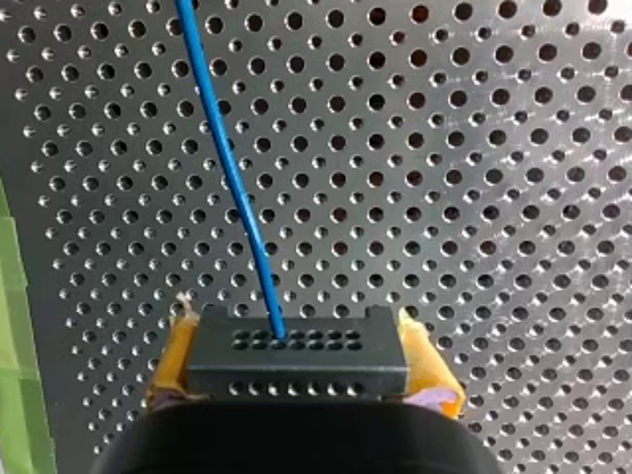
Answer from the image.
### Depth estimate for the perforated table @ <508, 198>, please. Reply in plain English.
320 millimeters.

### quick check: the spot at pixel <593, 111> or the spot at pixel <559, 348> closer to cam? Reply in plain English.
The spot at pixel <593, 111> is nearer the lens.

### Could you tell me how far apart the spot at pixel <166, 147> and the perforated table @ <508, 198> really are? Reply in plain English.
Somewhere around 185 millimeters.

### Depth to the spot at pixel <166, 147>, please. Reply in plain English.
322 millimeters from the camera.

### Tell me the distance from the viewpoint to the spot at pixel <10, 48>. Reply in plain English.
Roughly 310 millimeters.

### Depth reading at the spot at pixel <617, 368>? Reply in plain English.
351 millimeters.

